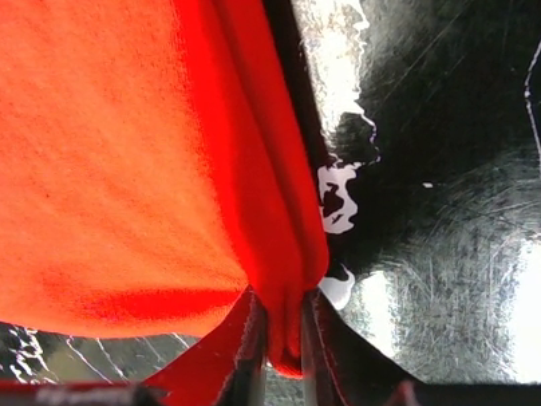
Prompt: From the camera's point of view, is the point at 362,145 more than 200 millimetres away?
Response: no

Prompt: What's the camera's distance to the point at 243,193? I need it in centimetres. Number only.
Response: 11.6

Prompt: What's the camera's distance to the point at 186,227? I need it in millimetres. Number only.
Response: 138

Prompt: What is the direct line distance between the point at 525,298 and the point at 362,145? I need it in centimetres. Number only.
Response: 5.2

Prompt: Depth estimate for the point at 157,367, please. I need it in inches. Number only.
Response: 8.9

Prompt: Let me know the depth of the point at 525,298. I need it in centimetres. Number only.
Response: 11.7

